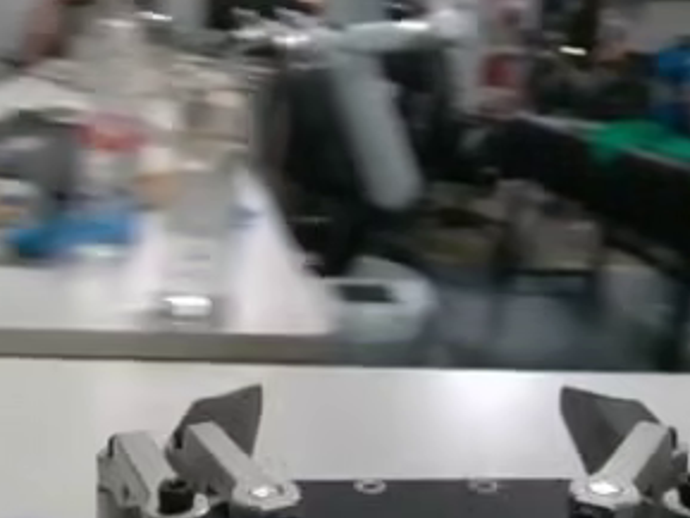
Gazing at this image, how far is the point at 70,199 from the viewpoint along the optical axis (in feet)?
3.026

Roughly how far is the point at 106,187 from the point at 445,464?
44.9 cm

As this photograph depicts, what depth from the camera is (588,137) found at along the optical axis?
2576mm

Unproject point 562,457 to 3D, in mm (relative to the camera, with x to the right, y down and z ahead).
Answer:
(147, 132, 530)

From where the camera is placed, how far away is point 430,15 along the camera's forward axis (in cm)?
210.7

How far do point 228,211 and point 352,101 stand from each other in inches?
60.40

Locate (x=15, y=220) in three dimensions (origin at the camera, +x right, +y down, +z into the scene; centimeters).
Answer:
(-35.8, -4.3, 86.2)

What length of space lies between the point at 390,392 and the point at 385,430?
0.179ft

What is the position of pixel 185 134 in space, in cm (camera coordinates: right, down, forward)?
(-12.9, -10.1, 63.4)

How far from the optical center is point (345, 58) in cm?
209.6

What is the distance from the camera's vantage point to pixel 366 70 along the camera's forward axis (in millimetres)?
2128

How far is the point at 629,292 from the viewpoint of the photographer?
3393 millimetres

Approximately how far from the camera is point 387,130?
2.202 m

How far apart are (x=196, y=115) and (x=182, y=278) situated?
13.9 cm

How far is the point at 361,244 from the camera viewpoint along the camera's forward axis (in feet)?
7.961

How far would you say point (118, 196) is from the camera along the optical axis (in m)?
0.779

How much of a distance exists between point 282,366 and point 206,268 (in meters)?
0.118
